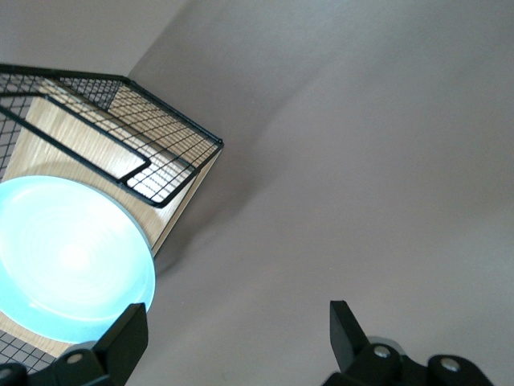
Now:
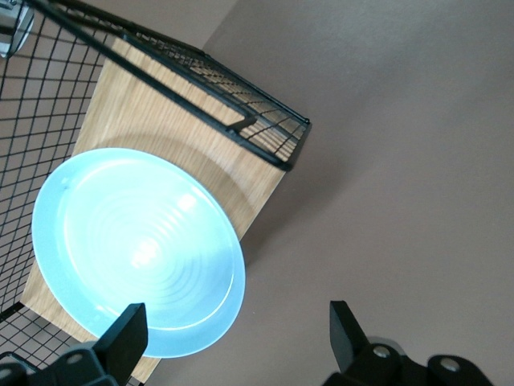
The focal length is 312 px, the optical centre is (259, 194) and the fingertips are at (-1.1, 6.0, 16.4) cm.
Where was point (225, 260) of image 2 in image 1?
[141, 262]
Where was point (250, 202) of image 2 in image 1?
[159, 216]
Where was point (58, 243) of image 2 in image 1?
out of view
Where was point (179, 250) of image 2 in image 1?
[103, 255]
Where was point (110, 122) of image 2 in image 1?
[38, 152]
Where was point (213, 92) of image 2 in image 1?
[119, 140]
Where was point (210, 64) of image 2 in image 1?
[134, 92]
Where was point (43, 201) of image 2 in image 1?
out of view
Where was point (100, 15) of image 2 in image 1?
[25, 72]
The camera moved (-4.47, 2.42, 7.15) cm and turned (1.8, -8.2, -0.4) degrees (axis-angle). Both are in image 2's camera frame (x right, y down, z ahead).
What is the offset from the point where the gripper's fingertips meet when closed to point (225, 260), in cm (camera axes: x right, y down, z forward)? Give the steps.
In image 1: (141, 262)
Lens distortion: small
Corrected for the turn = (141, 262) rotated by (-1.8, 8.2, 0.4) degrees = (189, 269)
Disparity in x = 189 - 225 = -36 px
Pixels from centre = 189 - 259 = -70 px
Depth = (focal length * move right - pixels from centre * move ahead) / disparity = (312 * (-4.47) - (-70) * 7.15) / (-36) = (-1394.64 - (-500.5)) / (-36) = -894.14 / (-36) = 24.8 cm
Right of the camera = (x - centre x) * depth / focal length = (225 - 259) * 24.8 / 312 = -2.7 cm
Down from the camera = (y - centre y) * depth / focal length = (260 - 194) * 24.8 / 312 = 5.2 cm
From the fingertips = (right, down, depth) - fingertips = (-2.7, 5.2, 24.8) - (-1.1, 6.0, 16.4) = (-1.6, -0.8, 8.4) cm
Between the fingers? no
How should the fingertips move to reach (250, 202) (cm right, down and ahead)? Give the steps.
In image 1: (159, 216)
Lens distortion: small
Corrected for the turn = (159, 216) rotated by (-1.8, 8.2, 0.4) degrees = (206, 224)
Disparity in x = 206 - 250 = -44 px
Pixels from centre = 206 - 259 = -53 px
Depth = (focal length * move right - pixels from centre * move ahead) / disparity = (312 * (-4.47) - (-53) * 7.15) / (-44) = (-1394.64 - (-378.95)) / (-44) = -1015.69 / (-44) = 23.1 cm
Right of the camera = (x - centre x) * depth / focal length = (250 - 259) * 23.1 / 312 = -0.7 cm
Down from the camera = (y - centre y) * depth / focal length = (202 - 194) * 23.1 / 312 = 0.6 cm
From the fingertips = (right, down, depth) - fingertips = (-0.7, 0.6, 23.1) - (-1.1, 6.0, 16.4) = (0.4, -5.4, 6.7) cm
Between the fingers? no
